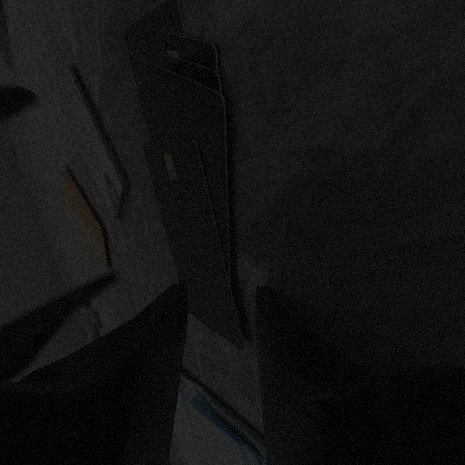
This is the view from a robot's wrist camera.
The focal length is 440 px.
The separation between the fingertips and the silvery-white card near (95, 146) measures 0.155 m.
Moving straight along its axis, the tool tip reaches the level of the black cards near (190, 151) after 0.045 m.
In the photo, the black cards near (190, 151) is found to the left of the gripper.
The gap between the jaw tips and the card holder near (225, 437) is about 0.111 m.
